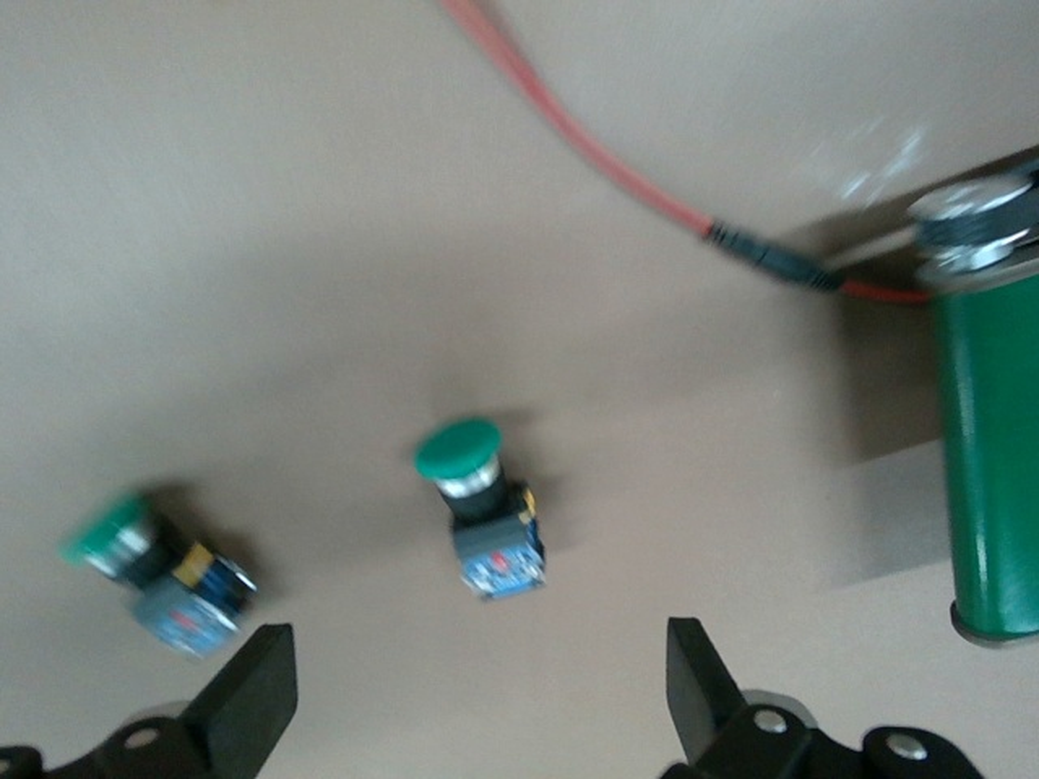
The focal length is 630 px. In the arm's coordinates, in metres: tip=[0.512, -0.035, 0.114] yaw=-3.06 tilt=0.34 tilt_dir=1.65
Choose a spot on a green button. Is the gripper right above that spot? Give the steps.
Green button: at (460, 447)
Going straight down, the gripper lands at: (498, 437)
Error right in the image ≈ -0.016 m
Error up in the image ≈ -0.004 m
Image right, in the arm's axes = (cos(yaw), sin(yaw)) = (cos(-3.06), sin(-3.06)) = (-0.997, -0.082)
Image up, in the arm's axes = (-sin(yaw), cos(yaw)) = (0.082, -0.997)
Move = error right · image right + error up · image up = -0.016 · (-0.997, -0.082) + (-0.004) · (0.082, -0.997) = (0.016, 0.005) m
Target = tip + move = (0.512, -0.035) + (0.016, 0.005) = (0.528, -0.030) m
Distance to move = √(0.016² + 0.005²) = 0.017 m
Lined up (within 0.02 m)? 0.017 < 0.02, so yes
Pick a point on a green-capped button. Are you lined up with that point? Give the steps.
Green-capped button: at (91, 542)
Going straight down, the gripper lands at: (498, 437)
Error right in the image ≈ -0.178 m
Error up in the image ≈ -0.041 m
Image right, in the arm's axes = (cos(yaw), sin(yaw)) = (cos(-3.06), sin(-3.06)) = (-0.997, -0.082)
Image up, in the arm's axes = (-sin(yaw), cos(yaw)) = (0.082, -0.997)
Move = error right · image right + error up · image up = -0.178 · (-0.997, -0.082) + (-0.041) · (0.082, -0.997) = (0.174, 0.055) m
Target = tip + move = (0.512, -0.035) + (0.174, 0.055) = (0.686, 0.020) m
Distance to move = √(0.174² + 0.055²) = 0.182 m
Lined up (within 0.02 m)? 0.182 ≥ 0.02, so no
